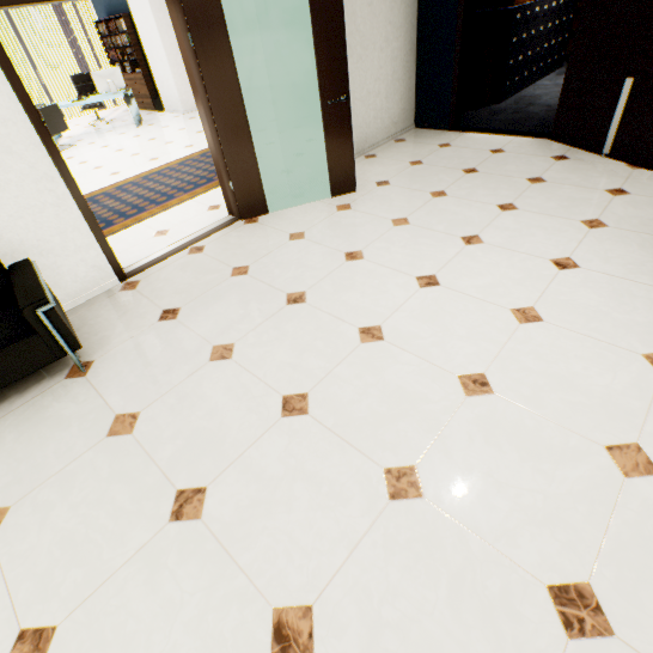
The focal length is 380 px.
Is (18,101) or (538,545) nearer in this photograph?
(538,545)

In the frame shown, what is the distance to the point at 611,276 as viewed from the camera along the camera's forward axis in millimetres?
2841

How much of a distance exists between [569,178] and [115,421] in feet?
15.8

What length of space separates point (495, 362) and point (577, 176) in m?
3.07

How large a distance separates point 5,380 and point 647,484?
3.57m

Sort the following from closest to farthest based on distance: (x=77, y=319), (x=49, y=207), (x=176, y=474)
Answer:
(x=176, y=474) < (x=49, y=207) < (x=77, y=319)

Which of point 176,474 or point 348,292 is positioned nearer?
point 176,474

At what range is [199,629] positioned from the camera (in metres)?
1.54

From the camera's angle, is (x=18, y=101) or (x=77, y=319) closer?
(x=18, y=101)

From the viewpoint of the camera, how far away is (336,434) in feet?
6.96

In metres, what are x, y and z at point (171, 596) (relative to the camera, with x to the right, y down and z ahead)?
(-0.65, 1.13, 1.64)

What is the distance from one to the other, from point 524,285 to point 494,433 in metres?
1.36

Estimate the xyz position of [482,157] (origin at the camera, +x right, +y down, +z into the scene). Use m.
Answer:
(2.01, -2.19, 4.90)

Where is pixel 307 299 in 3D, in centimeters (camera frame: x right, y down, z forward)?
(-15, -22, 306)

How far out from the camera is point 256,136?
4105 millimetres

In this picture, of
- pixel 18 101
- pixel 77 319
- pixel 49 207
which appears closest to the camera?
pixel 18 101

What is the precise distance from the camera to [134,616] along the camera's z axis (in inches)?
63.0

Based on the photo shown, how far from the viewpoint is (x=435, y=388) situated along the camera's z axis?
2.28 m

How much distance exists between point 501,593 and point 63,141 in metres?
11.6

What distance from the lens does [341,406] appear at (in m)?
2.26

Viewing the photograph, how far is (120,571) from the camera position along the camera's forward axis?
1.73 metres

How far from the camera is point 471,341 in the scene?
8.27 ft

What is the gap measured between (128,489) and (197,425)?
0.46m
